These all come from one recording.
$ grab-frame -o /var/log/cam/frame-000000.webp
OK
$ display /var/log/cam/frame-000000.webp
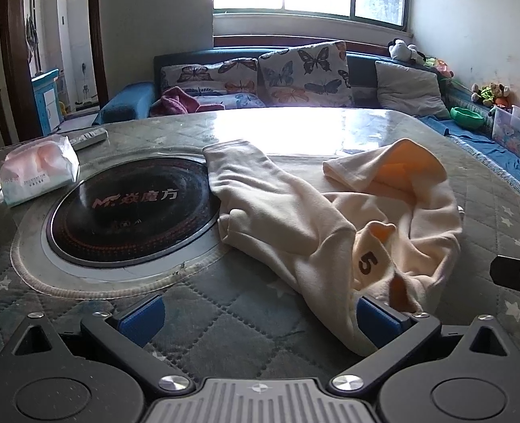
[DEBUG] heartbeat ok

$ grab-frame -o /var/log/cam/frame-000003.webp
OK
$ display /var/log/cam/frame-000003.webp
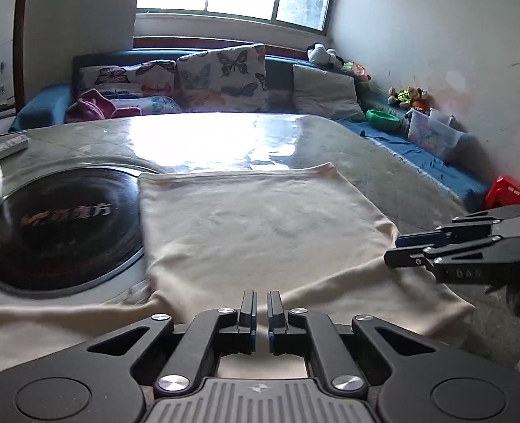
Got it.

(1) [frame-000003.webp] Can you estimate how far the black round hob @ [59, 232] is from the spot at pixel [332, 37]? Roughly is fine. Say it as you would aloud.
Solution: Three hundred thirty-six centimetres
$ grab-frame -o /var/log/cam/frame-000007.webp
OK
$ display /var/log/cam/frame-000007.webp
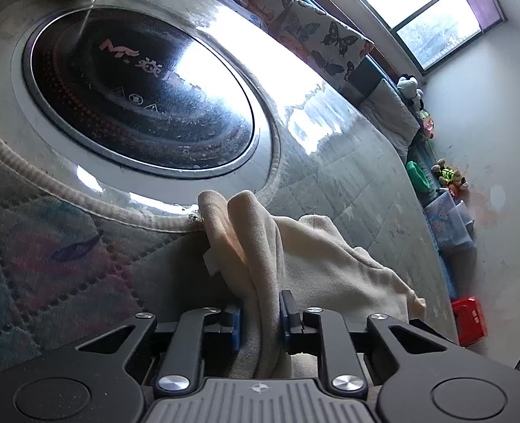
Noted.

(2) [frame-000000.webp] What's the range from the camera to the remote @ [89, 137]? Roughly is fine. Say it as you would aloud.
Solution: Fifty centimetres
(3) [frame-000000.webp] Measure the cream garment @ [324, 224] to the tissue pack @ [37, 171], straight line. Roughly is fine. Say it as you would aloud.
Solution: Thirty-eight centimetres
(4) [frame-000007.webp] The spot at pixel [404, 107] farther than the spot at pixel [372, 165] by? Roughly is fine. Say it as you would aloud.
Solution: One hundred fifty-two centimetres
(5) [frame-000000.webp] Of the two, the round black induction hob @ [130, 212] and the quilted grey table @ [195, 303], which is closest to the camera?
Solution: The quilted grey table
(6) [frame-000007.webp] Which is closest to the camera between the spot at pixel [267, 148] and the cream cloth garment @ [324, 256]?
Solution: The cream cloth garment @ [324, 256]
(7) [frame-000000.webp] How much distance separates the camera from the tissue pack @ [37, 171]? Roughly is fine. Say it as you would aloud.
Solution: Thirty-three centimetres
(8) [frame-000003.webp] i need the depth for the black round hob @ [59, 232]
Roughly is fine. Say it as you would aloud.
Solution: Twenty-six centimetres
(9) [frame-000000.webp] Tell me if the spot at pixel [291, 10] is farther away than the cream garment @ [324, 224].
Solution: Yes
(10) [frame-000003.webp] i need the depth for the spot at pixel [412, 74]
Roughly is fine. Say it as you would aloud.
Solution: Two hundred seven centimetres
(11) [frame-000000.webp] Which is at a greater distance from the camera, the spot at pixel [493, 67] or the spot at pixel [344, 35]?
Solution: The spot at pixel [344, 35]
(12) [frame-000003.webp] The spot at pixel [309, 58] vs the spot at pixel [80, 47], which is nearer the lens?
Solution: The spot at pixel [80, 47]
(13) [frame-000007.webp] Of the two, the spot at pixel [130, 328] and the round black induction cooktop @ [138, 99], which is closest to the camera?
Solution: The spot at pixel [130, 328]
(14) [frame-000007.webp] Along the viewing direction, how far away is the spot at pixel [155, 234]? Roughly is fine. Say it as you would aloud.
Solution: Sixteen centimetres
